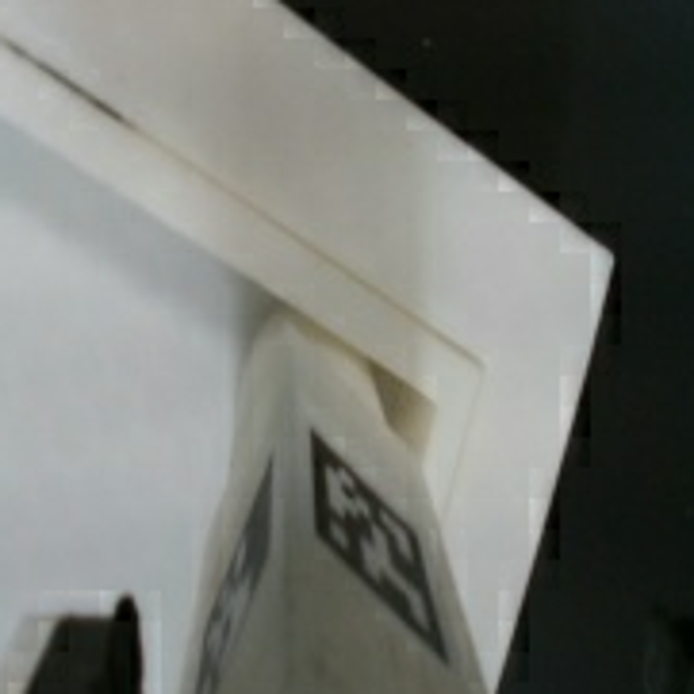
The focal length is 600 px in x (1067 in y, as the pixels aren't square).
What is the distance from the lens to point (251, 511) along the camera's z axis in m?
0.089

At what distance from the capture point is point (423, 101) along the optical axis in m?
0.139

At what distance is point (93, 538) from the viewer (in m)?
0.145

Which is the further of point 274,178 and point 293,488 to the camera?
point 274,178

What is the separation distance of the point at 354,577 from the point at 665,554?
0.127m

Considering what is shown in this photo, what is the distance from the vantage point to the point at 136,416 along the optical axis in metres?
0.142

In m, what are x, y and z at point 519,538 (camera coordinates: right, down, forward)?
(0.036, 0.023, 0.128)

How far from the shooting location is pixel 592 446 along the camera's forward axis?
0.159m

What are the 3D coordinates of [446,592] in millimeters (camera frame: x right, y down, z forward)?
(15, 21, 92)

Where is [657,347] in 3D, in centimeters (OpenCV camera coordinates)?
(8.0, 0.0, 15.6)

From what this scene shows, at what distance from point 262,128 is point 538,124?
7.0 cm

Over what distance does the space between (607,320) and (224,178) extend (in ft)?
0.326

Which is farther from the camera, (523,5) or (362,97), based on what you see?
(523,5)

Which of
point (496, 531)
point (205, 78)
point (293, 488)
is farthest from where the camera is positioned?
point (496, 531)

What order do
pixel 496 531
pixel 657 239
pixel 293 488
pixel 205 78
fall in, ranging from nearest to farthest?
pixel 293 488 < pixel 205 78 < pixel 496 531 < pixel 657 239

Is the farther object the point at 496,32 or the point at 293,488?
the point at 496,32

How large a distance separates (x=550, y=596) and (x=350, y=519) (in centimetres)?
10.0

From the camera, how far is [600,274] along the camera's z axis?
0.402 ft

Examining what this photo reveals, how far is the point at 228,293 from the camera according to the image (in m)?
0.140

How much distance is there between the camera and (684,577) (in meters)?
0.168

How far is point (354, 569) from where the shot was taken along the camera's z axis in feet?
0.248

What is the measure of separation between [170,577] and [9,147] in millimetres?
65

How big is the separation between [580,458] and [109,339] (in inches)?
4.65
